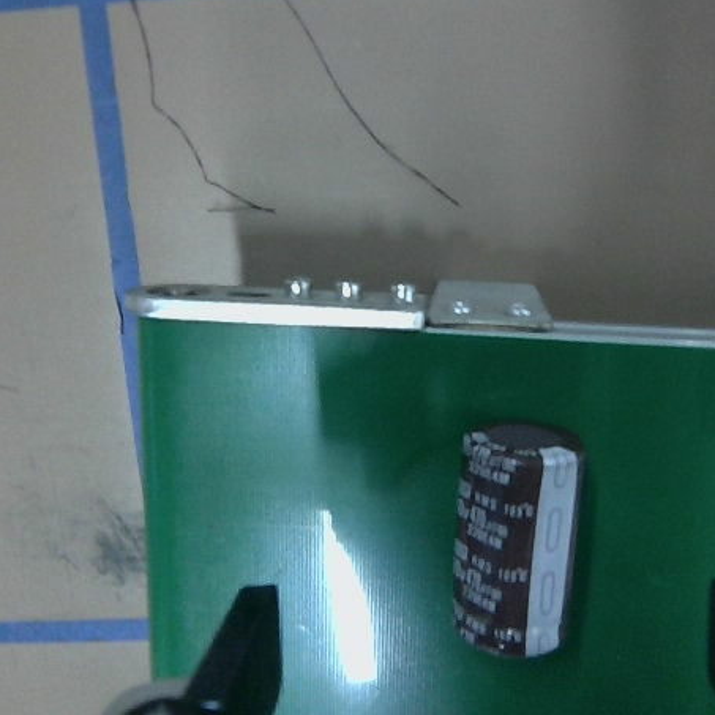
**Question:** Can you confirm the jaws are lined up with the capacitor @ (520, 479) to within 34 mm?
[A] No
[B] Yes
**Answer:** B

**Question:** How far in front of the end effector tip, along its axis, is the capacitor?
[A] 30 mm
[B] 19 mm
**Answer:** A

